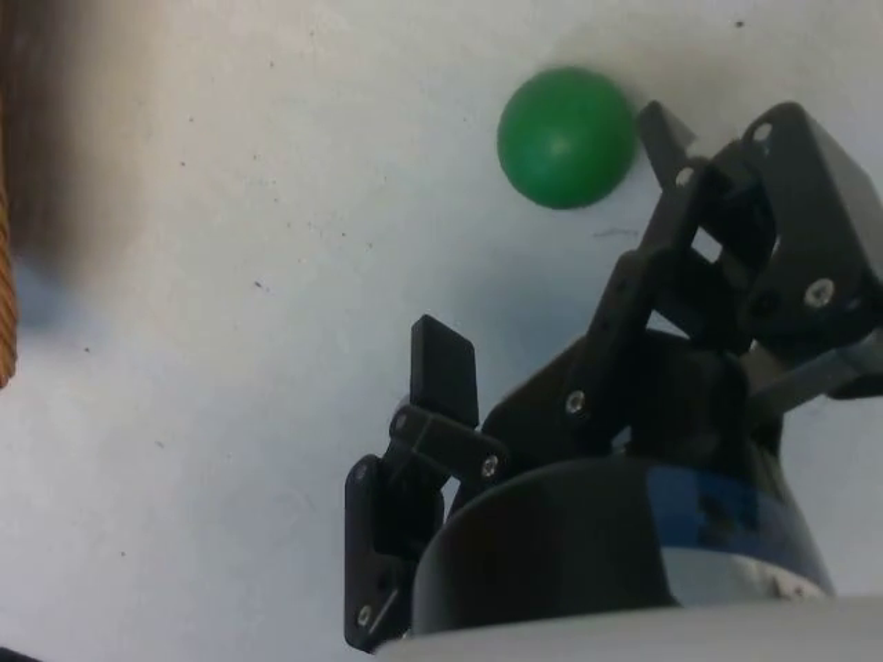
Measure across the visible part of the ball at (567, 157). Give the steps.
Actual size ~ 4.3 cm
Edges: (567, 66), (567, 208)
Size in the image = 208 - 66 = 142 px
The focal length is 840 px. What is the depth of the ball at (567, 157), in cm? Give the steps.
Depth = focal length * actual size / size in the image = 840 * 4.3 / 142 = 25.4 cm
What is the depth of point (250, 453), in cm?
42.8
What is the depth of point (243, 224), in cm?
33.0
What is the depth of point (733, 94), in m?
0.275
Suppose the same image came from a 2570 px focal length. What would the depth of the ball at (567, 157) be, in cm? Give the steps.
Depth = focal length * actual size / size in the image = 2570 * 4.3 / 142 = 77.8 cm
